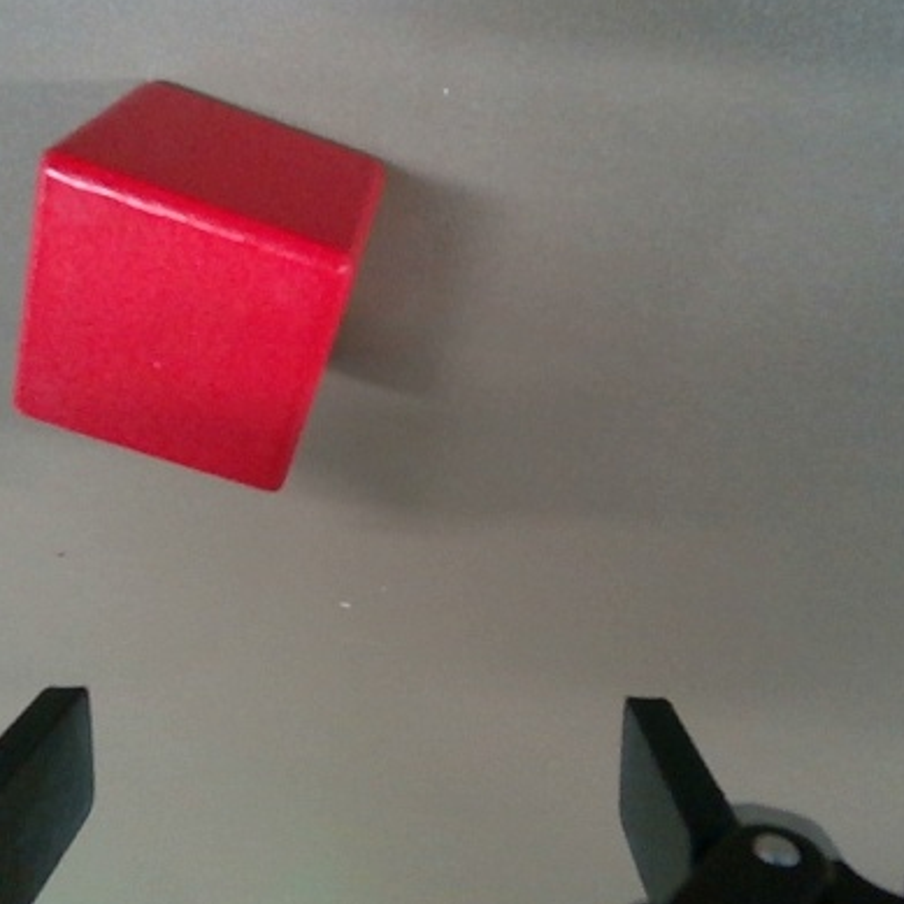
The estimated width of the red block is 5.2 centimetres.
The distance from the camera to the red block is 14.5 centimetres.
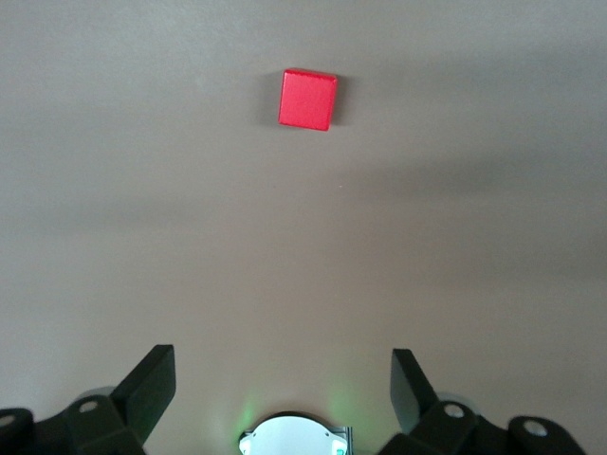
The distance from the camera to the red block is 34.7 centimetres.
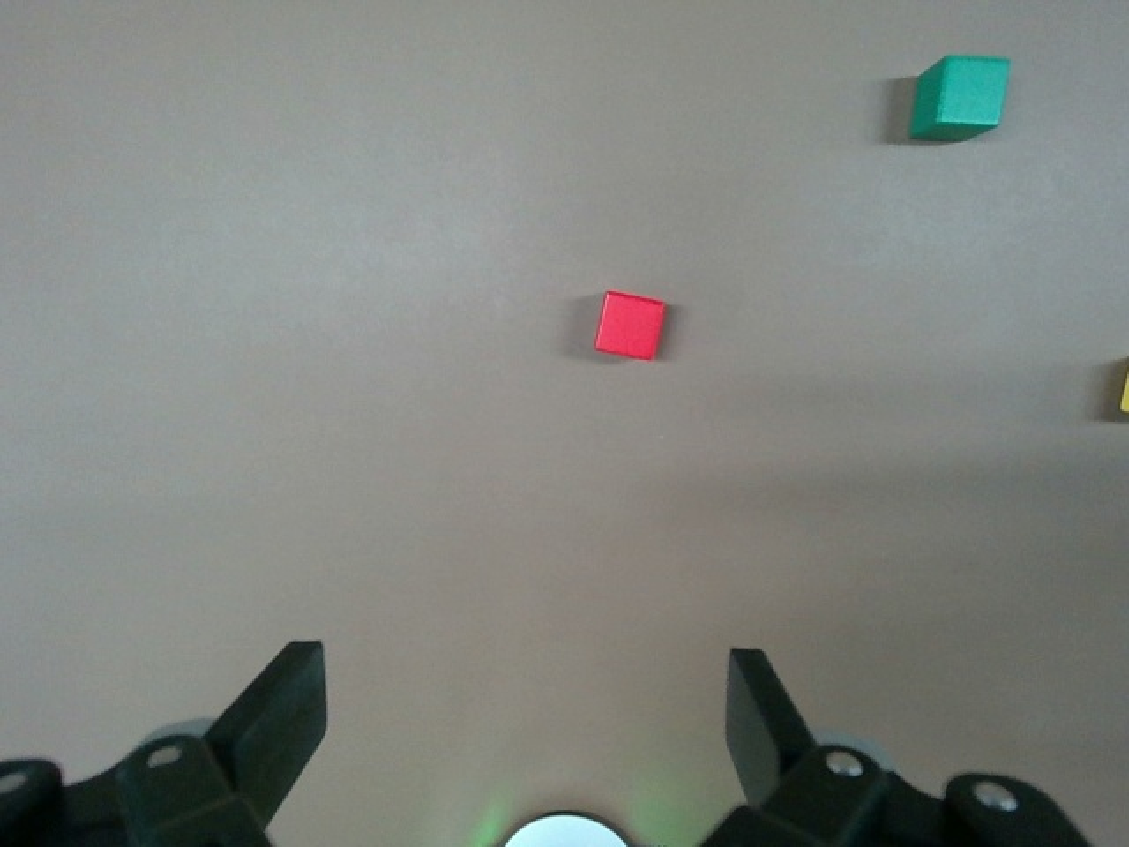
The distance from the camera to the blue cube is 52.7 centimetres.
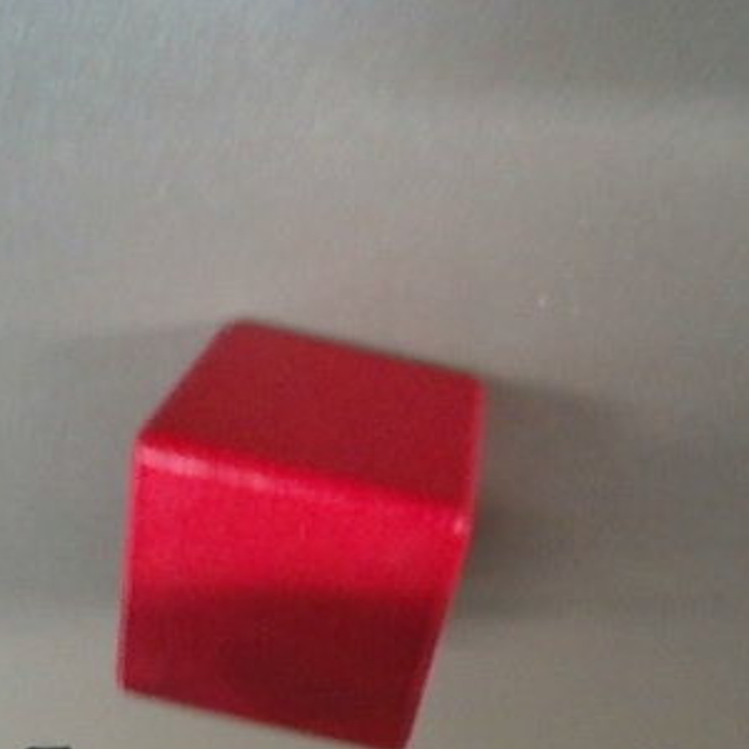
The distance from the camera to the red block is 14.8 centimetres.
